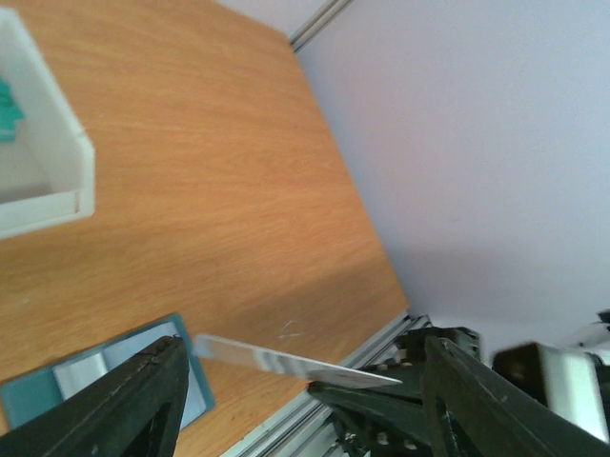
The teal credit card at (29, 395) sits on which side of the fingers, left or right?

Left.

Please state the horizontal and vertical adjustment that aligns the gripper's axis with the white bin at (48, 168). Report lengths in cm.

24.3 cm left; 3.1 cm down.

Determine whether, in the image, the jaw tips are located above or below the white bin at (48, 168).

Below.

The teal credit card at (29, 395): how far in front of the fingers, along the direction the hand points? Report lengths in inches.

Roughly 4.8 in.

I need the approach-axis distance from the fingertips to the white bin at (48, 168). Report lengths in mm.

Roughly 261 mm.

